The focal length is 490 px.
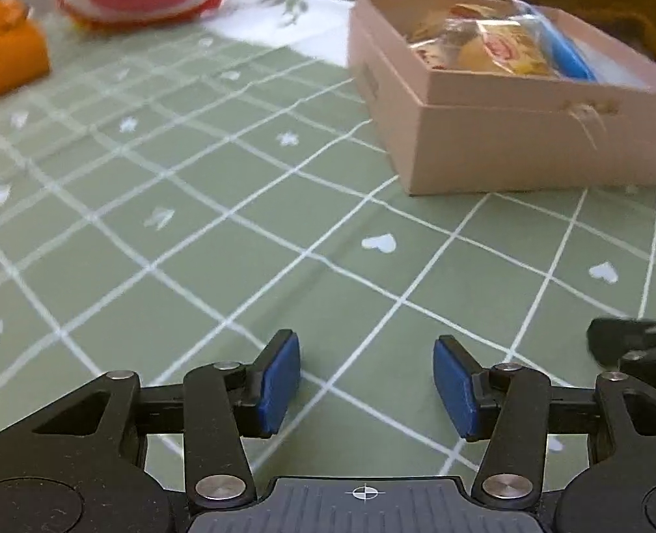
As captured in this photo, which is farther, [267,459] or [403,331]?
[403,331]

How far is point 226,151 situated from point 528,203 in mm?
167

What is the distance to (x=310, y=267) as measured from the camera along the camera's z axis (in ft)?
0.647

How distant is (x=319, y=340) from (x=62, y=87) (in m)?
0.331

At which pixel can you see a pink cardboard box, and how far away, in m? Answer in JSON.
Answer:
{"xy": [525, 136], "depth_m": 0.226}

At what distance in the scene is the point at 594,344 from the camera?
0.519 feet

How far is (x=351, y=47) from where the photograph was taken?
357mm

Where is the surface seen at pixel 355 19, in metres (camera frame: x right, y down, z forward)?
(0.018, -0.187, 0.335)

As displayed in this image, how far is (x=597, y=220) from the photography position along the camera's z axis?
0.224 metres

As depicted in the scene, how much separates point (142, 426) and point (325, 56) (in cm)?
36.4

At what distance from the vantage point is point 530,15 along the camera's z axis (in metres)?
0.278

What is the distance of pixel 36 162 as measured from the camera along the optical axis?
0.838 feet

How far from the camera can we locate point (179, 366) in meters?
0.159

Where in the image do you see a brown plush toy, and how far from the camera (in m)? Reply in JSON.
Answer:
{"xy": [636, 13], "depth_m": 0.541}

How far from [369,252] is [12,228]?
0.179m

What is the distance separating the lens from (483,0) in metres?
0.352

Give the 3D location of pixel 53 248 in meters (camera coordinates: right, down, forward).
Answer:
(-0.128, -0.006, 0.200)

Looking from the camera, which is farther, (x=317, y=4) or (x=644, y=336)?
(x=317, y=4)
